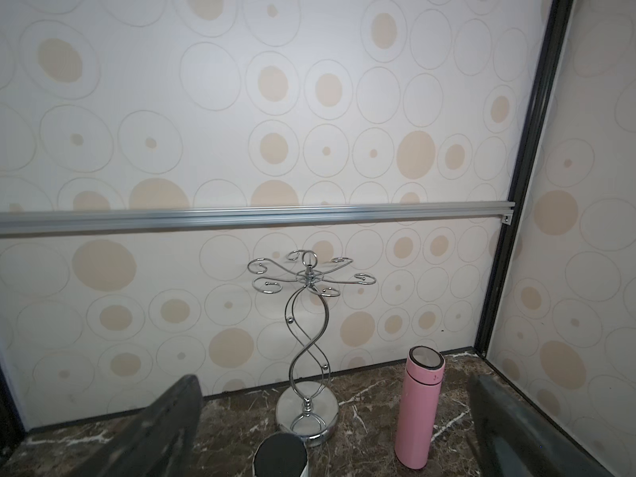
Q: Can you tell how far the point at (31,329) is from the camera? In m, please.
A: 0.561 metres from the camera.
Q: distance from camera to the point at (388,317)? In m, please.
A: It's 0.755 metres away.
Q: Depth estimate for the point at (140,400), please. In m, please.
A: Looks like 0.656 metres.
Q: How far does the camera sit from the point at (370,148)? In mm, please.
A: Approximately 597 millimetres.
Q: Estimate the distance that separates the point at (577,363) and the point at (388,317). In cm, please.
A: Close to 44.5 centimetres.
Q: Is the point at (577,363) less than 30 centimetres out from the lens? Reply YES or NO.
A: NO.
